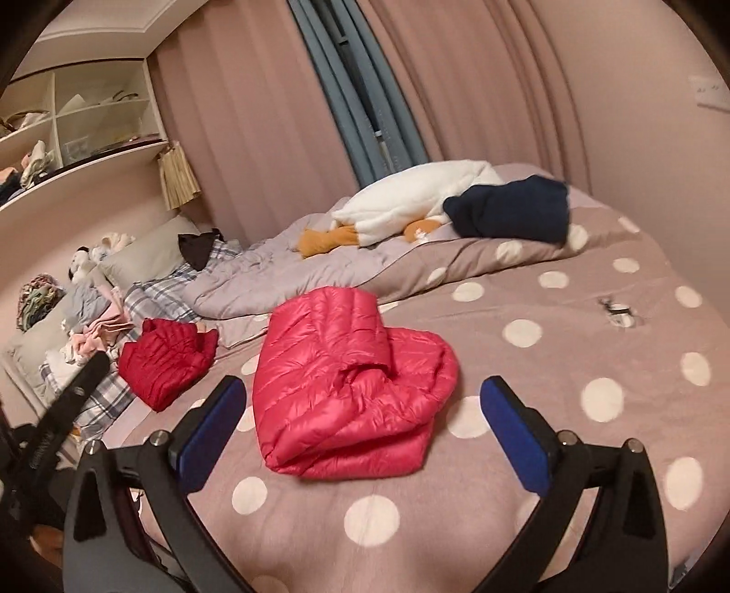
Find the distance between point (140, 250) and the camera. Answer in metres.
1.080 m
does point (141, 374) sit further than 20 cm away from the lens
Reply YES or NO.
YES
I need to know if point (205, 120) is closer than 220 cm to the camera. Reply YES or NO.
YES
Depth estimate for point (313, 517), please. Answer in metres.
0.261 m
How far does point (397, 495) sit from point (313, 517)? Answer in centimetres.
10.9 cm
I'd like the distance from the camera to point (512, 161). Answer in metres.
1.093 m
